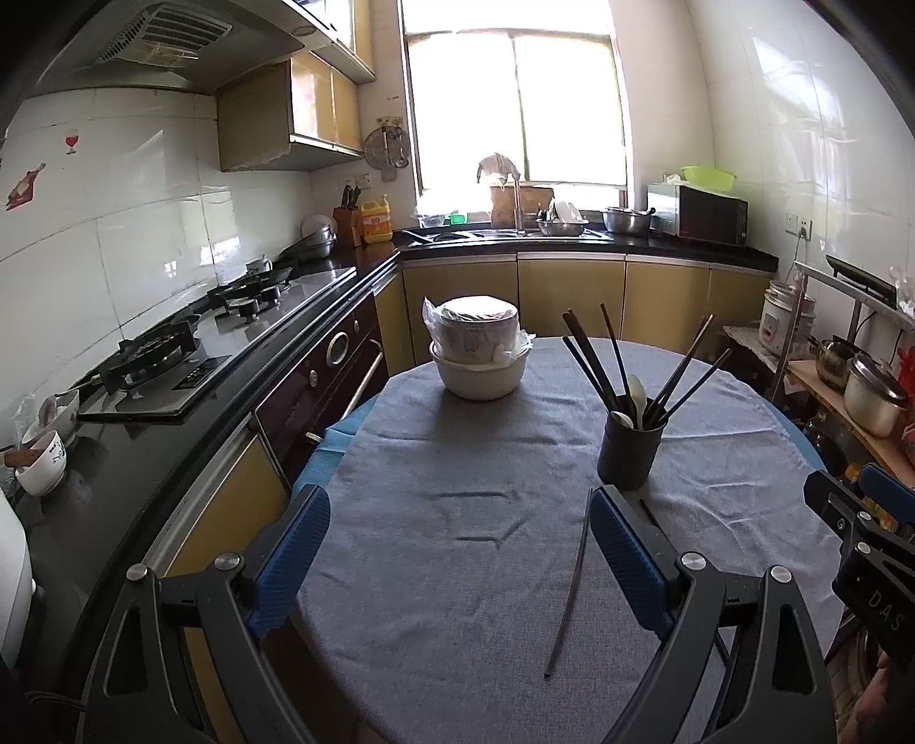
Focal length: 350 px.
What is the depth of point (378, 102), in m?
1.268
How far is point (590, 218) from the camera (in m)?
1.572
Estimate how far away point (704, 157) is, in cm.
124.0
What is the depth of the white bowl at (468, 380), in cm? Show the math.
Actual size ≈ 14.3 cm
Edges: (438, 370), (522, 375)
Size in the image = √((522 - 438)² + (375 - 370)²) = 84 px
Distance from the camera = focal length · actual size / size in the image = 350 · 14.3 / 84 = 59.6 cm
